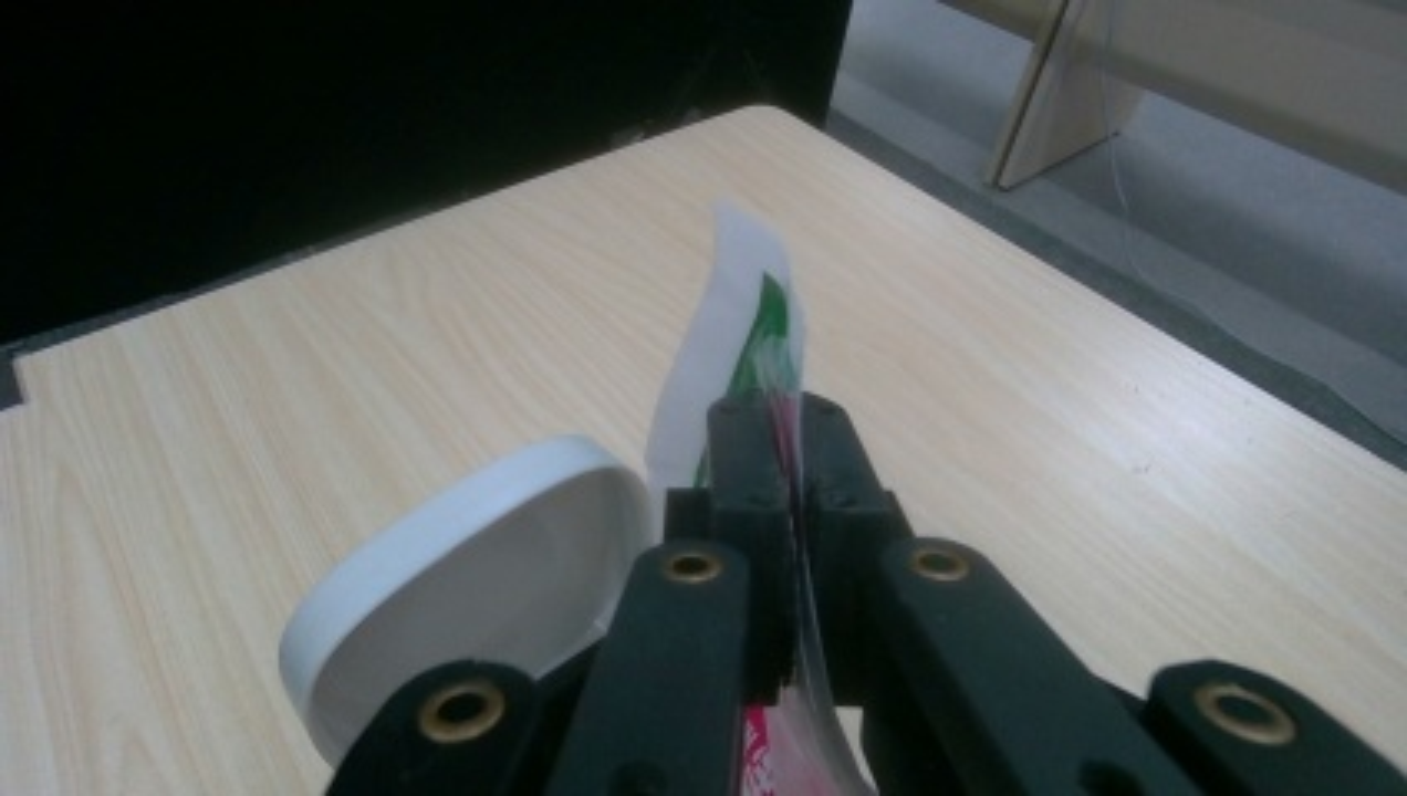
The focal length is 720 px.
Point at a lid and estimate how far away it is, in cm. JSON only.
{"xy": [486, 582], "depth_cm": 13.2}
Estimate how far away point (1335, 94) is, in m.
1.176
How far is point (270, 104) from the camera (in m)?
0.577
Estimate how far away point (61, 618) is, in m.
0.286
